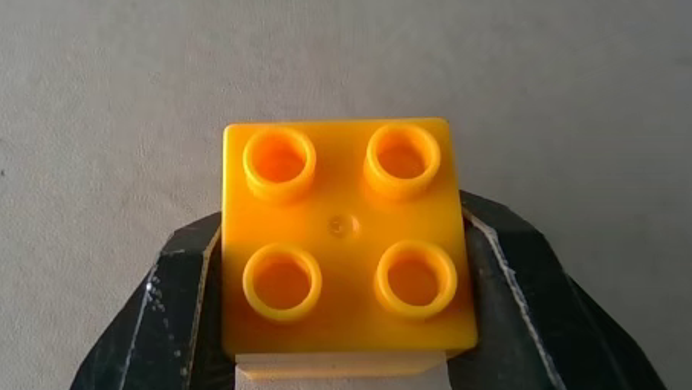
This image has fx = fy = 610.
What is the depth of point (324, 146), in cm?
8.6
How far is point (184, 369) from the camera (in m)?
0.063
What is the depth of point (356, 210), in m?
0.081
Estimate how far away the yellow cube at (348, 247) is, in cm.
8.0
